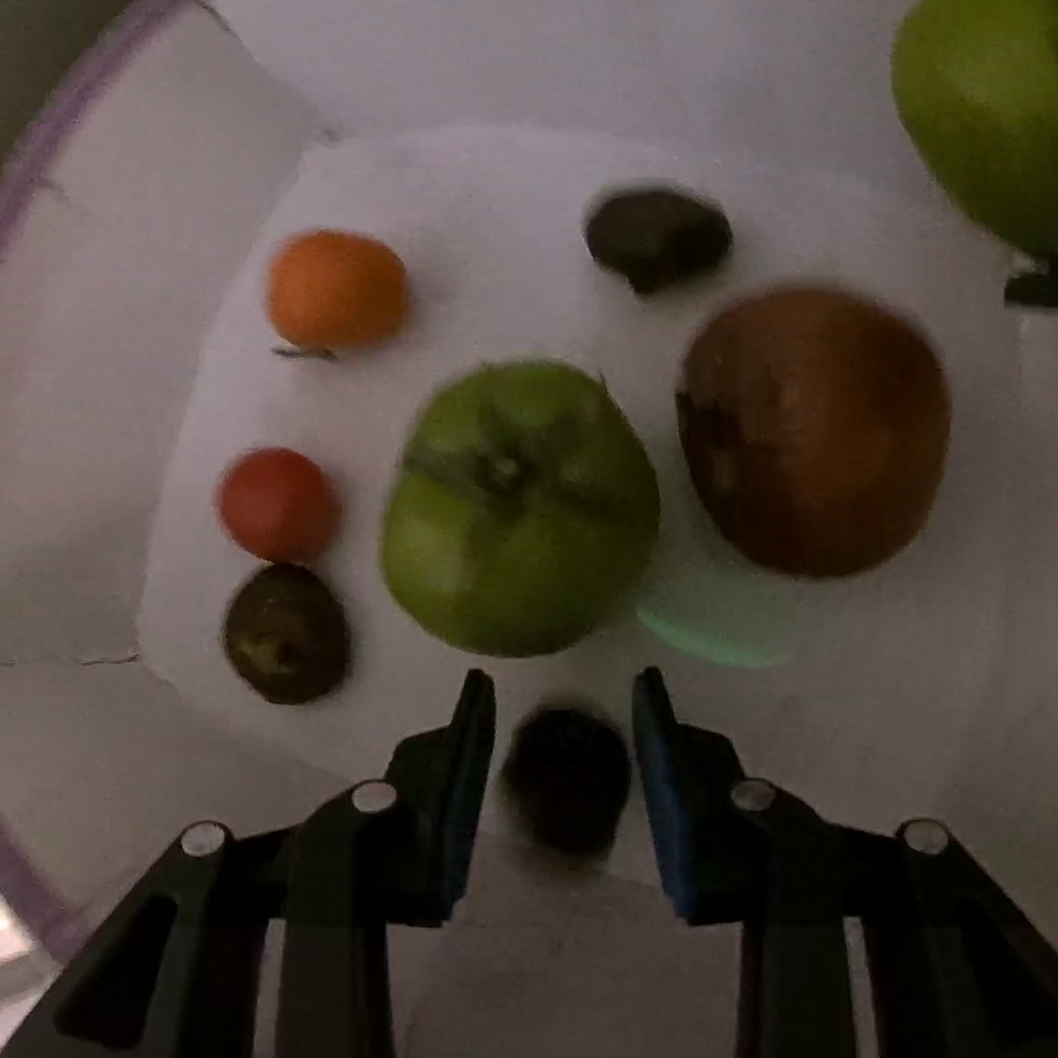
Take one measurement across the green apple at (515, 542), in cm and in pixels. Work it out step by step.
Physical size ≈ 5.8 cm
Edge pixels: (480, 654), (571, 366)
Size in the image = sqrt((571 - 480)^2 + (654 - 366)^2) = 302 px
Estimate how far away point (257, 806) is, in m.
0.147
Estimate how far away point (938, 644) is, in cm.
13.7
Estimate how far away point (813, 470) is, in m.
0.097
